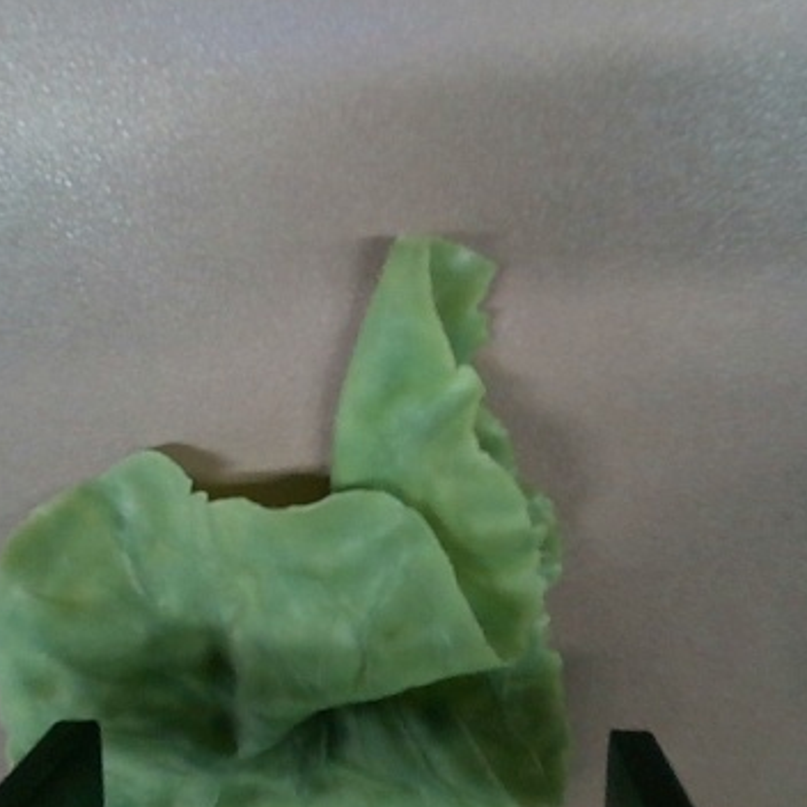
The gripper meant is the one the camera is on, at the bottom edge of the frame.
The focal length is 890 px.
Operator: to get to the lettuce at (280, 704), which way does the gripper go and how far on each axis
Answer in a sentence.
Robot: It's 10 millimeters to the left, 22 millimeters up and 21 millimeters back.
